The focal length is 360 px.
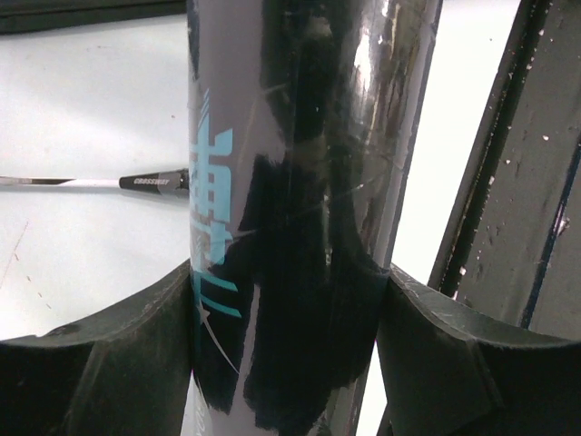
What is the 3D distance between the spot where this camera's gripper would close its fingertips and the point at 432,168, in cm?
18.8

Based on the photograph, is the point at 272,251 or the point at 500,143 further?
the point at 500,143

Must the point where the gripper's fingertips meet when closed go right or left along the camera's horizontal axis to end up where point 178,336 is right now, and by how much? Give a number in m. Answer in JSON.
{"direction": "left", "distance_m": 0.034}

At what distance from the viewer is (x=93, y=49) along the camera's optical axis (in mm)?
289

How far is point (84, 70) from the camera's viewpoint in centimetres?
28.7

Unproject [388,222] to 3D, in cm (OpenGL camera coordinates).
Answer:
(2.7, 0.0, -10.1)

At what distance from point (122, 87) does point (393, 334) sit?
0.283 metres

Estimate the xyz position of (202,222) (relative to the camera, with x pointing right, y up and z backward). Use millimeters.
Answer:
(-25, -1, -97)

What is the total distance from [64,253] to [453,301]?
0.930ft

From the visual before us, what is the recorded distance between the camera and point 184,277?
4.66 inches

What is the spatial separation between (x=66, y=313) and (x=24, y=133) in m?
0.147

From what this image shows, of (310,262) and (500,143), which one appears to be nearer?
(310,262)

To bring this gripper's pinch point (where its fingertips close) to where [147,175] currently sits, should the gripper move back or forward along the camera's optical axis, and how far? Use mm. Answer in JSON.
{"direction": "forward", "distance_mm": 115}

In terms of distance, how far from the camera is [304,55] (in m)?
0.077

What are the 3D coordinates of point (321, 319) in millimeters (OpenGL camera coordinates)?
(8, -27, -96)

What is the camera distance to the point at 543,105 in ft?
0.950

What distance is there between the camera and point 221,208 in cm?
9.2

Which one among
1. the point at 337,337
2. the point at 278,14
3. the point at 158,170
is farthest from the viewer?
the point at 158,170

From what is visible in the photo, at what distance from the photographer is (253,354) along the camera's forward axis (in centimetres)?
9.8

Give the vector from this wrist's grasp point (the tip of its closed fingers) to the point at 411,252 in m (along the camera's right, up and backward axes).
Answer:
(0.095, -0.008, -0.130)

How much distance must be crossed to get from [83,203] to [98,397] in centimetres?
25.1

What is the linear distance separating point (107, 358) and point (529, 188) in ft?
1.036

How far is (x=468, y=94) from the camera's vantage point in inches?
11.55

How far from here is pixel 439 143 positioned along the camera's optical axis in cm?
28.9

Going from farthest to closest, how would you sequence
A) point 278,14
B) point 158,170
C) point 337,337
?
1. point 158,170
2. point 337,337
3. point 278,14

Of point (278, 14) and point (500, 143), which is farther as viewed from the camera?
point (500, 143)

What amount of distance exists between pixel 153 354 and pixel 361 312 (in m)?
0.058
